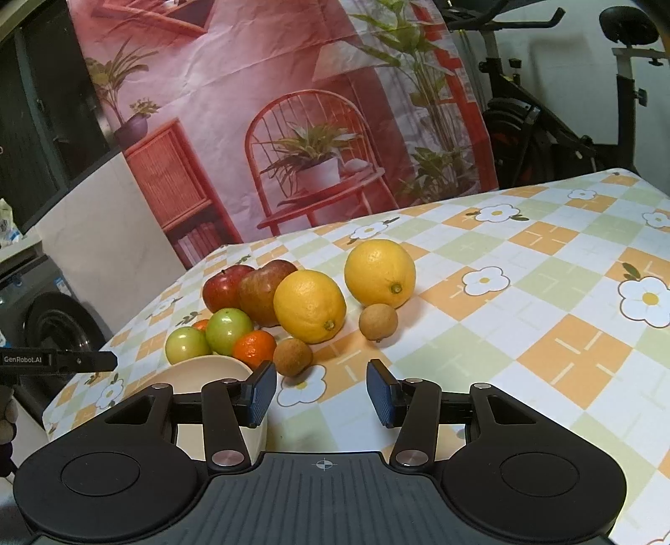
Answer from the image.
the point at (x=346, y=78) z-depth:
33.3 inches
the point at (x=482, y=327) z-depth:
7.5 inches
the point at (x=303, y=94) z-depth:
33.1 inches
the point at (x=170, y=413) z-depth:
3.1 inches
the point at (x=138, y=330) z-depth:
19.4 inches
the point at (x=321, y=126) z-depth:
35.3 inches
